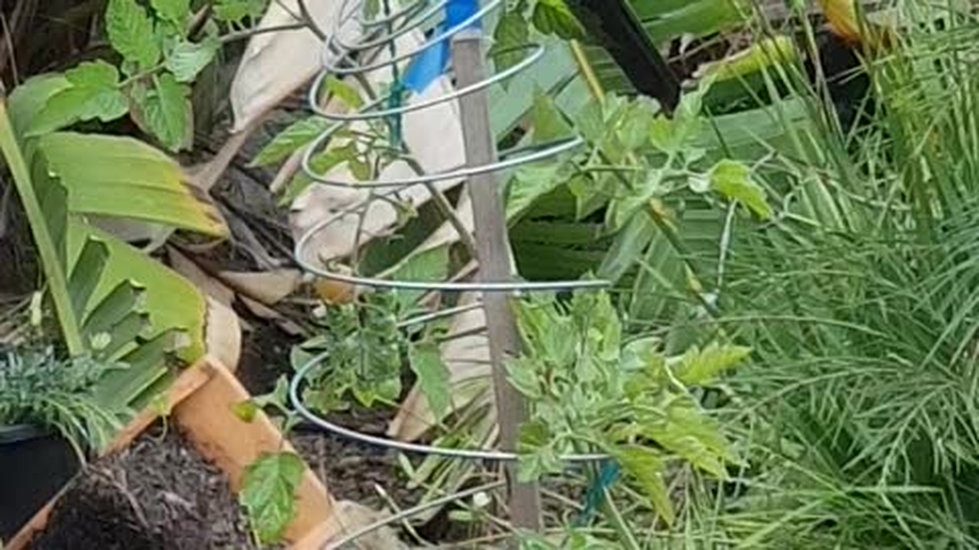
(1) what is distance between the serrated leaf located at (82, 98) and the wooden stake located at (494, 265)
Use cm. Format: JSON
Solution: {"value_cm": 38.0}
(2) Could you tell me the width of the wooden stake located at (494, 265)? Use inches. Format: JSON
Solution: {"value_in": 0.9}
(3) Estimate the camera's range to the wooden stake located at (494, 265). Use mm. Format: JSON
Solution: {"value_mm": 2213}
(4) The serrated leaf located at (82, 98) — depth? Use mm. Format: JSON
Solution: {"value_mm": 2259}
